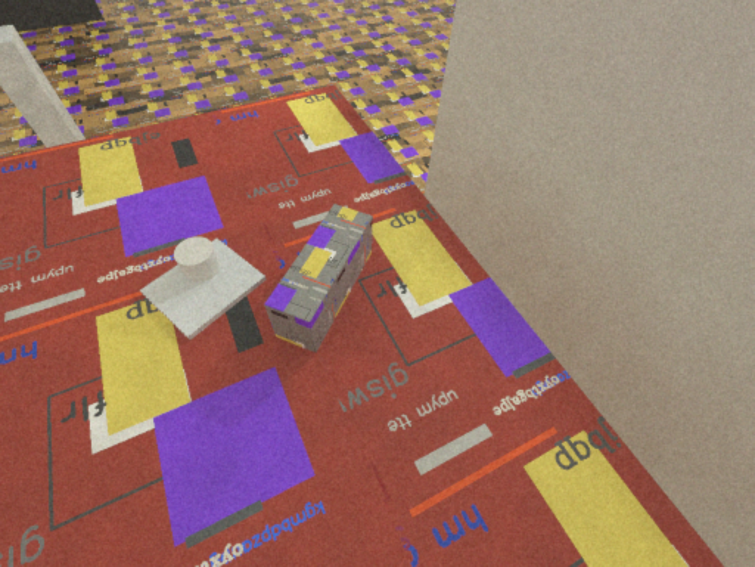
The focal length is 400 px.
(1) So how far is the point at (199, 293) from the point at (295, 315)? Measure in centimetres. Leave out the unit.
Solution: 17.3
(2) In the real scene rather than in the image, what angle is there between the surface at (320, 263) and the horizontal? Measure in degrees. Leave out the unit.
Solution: 0
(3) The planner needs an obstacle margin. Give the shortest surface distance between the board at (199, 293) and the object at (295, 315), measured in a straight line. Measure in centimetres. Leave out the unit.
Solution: 5.8
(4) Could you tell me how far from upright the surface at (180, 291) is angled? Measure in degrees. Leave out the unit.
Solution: 90
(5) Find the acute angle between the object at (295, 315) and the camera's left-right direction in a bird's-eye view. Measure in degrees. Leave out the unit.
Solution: 68
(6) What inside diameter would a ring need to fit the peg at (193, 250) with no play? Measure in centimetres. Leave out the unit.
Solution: 4.9
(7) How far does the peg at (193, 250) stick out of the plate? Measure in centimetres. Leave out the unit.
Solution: 3.6
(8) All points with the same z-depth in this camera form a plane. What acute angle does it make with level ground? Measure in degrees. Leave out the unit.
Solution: 36
